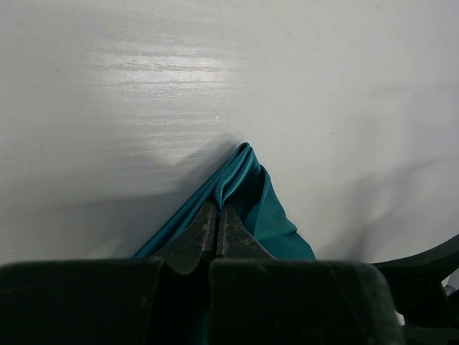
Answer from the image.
Q: How far does the hand have to reach forward to get level with the napkin at (269,215)?
A: ~1.7 cm
Q: How much do the fingers need to go left or right to get in line with the napkin at (269,215)?
A: Right 3.1 cm
